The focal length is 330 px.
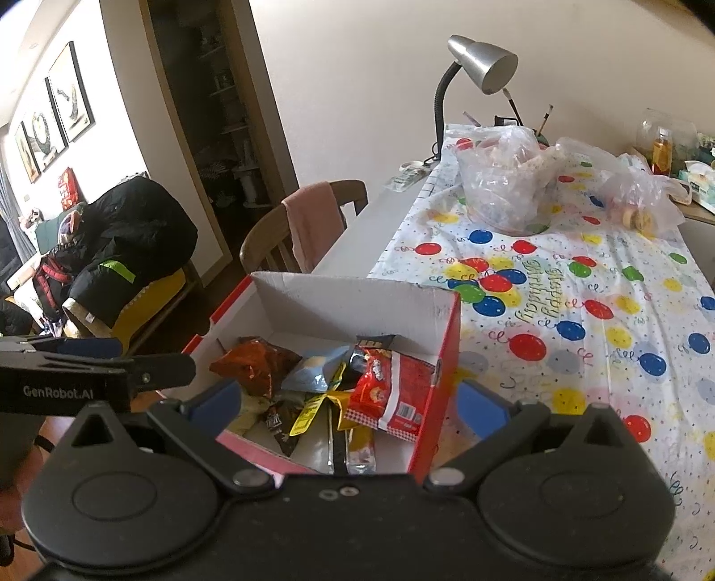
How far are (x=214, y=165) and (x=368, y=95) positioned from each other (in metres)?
2.50

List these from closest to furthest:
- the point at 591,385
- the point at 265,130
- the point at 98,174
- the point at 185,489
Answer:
the point at 185,489 < the point at 591,385 < the point at 98,174 < the point at 265,130

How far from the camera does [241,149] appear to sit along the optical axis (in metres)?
2.85

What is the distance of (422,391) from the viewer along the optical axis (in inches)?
13.28

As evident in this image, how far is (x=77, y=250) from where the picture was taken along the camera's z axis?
133.3 centimetres

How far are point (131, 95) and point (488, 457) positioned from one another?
216.1cm

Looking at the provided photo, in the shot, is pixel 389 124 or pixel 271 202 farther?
pixel 271 202

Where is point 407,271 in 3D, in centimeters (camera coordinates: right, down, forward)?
(9.7, -5.6, 56.3)

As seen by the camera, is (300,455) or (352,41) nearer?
(300,455)

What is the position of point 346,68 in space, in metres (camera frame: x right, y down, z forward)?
(-0.016, -0.800, 0.926)

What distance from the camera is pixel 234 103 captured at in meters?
2.48

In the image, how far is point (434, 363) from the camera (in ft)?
1.31

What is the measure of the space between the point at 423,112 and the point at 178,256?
4.890 ft

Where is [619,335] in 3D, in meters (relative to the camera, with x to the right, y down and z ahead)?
(0.378, 0.045, 0.355)

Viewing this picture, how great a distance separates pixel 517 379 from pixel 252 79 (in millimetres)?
2756

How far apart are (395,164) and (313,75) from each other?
0.45 metres

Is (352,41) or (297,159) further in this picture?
(297,159)

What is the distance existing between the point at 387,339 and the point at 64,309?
5.482 feet

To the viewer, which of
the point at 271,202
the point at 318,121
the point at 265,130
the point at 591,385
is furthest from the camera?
the point at 271,202

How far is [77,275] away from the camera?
1.28 m

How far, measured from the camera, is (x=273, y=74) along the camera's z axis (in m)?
1.02

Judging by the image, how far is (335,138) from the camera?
112.5 cm

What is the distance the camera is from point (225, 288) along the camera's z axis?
2.06m
